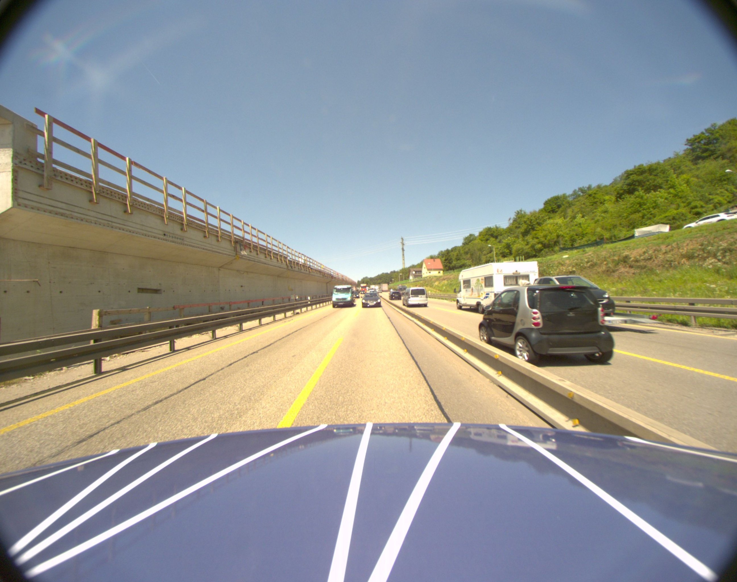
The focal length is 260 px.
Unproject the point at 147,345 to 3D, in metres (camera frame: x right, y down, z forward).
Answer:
(-5.47, 1.27, 6.38)

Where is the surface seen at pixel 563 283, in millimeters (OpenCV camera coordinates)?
(6937, -381, 9293)

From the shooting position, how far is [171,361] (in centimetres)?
678

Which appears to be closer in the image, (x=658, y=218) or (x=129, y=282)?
(x=129, y=282)

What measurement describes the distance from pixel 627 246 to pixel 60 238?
4612cm

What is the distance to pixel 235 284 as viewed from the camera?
60.1 ft

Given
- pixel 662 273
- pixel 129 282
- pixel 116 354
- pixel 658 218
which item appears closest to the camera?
pixel 116 354

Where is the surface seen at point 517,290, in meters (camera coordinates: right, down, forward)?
(6.77, -0.14, 11.85)

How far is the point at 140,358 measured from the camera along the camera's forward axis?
7.30 metres

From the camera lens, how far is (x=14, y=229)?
664 cm

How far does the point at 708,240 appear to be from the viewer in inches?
885

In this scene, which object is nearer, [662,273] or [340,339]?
[340,339]

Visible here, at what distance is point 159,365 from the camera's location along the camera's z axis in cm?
650

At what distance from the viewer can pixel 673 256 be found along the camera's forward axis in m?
24.2

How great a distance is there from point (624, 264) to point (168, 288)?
3990cm

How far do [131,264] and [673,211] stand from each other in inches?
2817

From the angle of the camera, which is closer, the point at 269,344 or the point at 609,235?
the point at 269,344

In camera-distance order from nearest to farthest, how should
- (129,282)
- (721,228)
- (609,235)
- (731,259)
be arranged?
1. (129,282)
2. (731,259)
3. (721,228)
4. (609,235)

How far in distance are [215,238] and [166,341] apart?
9.20 m

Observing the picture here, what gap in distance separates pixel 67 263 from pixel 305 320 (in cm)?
967

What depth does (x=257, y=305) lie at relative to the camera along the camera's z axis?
71.1 ft

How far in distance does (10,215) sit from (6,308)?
8.34 ft

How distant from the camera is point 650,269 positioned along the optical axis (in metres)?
25.1
